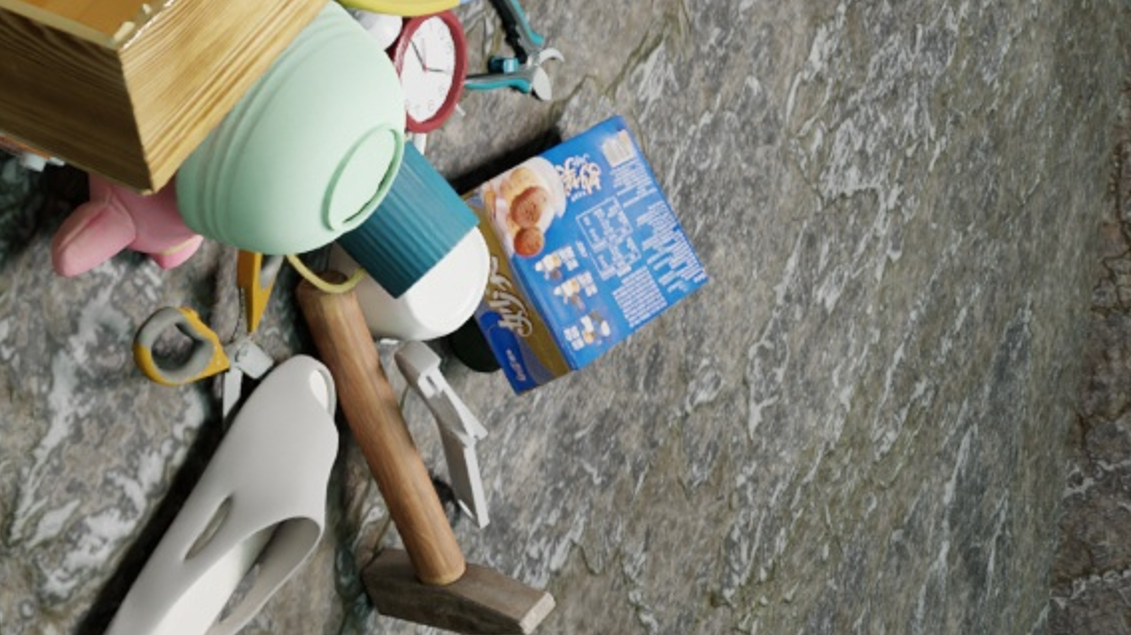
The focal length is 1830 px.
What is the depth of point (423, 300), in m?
1.266
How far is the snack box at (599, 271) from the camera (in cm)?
141.7
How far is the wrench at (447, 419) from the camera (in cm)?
136.1
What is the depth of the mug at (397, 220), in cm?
121.1
